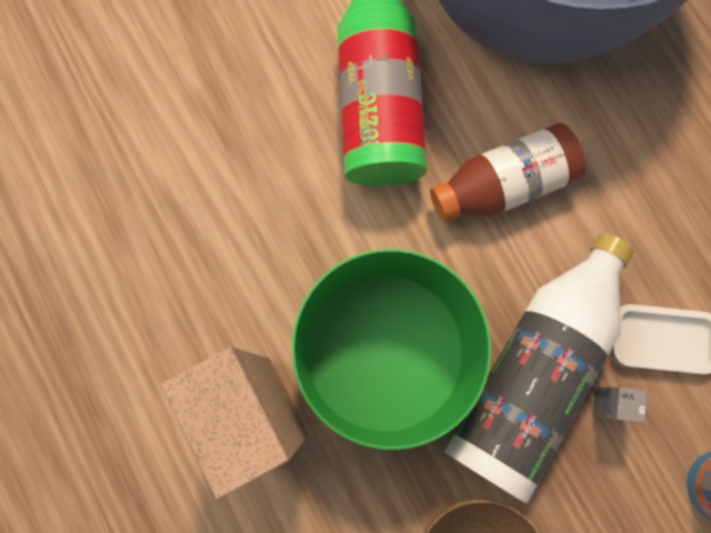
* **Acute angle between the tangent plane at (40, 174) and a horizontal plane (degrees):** 0°
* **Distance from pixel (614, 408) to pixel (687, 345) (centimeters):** 10.1 cm
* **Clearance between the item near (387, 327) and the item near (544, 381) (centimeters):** 1.0 cm
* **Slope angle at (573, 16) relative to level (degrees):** 90°
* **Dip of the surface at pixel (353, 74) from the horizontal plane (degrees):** 43°
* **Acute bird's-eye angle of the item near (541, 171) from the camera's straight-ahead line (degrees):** 63°
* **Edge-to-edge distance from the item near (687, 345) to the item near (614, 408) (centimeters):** 2.0 cm
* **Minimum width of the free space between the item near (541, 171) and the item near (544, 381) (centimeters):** 4.8 cm
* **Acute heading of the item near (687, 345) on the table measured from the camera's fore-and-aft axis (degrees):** 88°
